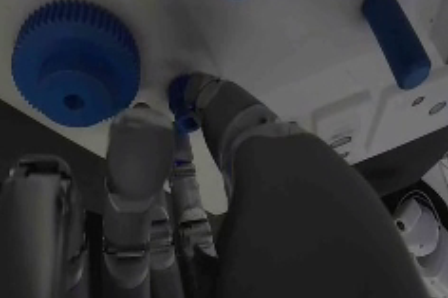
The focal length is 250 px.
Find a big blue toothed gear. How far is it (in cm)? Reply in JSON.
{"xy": [73, 61], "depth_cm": 8.6}
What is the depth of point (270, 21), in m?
0.100
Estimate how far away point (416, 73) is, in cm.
8.3
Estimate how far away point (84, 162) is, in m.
0.186
